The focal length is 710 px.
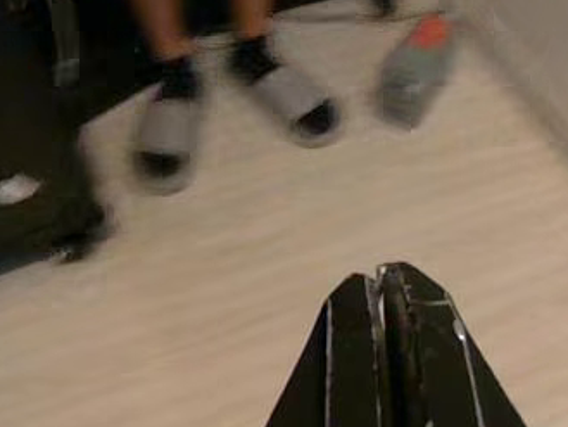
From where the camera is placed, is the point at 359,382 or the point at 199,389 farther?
the point at 199,389

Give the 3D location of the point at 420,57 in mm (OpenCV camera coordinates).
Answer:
(216, -244, 1125)

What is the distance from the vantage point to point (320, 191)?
1.130 metres

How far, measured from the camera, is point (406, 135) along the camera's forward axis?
1.192 metres

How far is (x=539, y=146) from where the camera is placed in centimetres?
115.9

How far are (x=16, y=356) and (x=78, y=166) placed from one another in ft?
0.889

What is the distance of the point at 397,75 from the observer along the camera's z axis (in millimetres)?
1122

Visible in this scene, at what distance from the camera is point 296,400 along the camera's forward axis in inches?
3.09

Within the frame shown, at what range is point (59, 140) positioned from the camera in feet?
2.901

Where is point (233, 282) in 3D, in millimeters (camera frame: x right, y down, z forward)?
(-70, 99, 1032)

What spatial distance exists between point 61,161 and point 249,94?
447mm

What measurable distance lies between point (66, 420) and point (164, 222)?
1.058 ft

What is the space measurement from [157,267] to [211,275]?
0.080 meters

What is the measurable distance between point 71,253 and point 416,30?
0.640m

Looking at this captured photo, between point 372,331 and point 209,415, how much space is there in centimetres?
87.0

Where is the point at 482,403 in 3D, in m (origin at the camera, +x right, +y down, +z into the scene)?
(0.022, 0.021, 0.078)

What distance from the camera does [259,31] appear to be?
46.44 inches

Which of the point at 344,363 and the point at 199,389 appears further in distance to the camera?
the point at 199,389

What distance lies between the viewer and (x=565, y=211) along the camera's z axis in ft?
3.525

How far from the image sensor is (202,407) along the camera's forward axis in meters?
0.922
